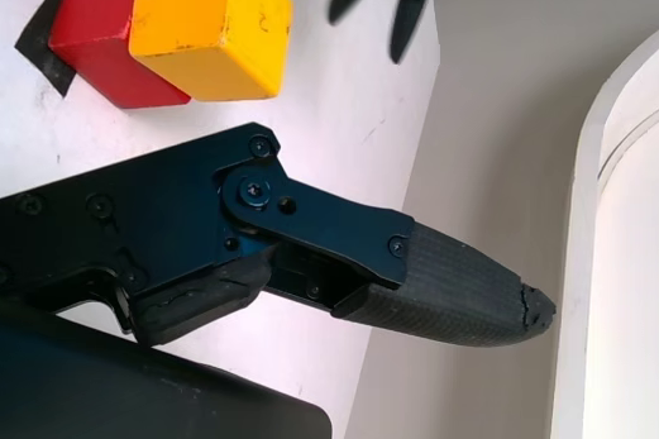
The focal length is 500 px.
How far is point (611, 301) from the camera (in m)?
0.888
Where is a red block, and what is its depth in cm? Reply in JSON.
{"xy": [94, 18], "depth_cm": 21.2}
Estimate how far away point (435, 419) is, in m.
0.880
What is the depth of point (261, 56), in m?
0.210
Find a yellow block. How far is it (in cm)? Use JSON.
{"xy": [215, 39], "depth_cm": 18.8}
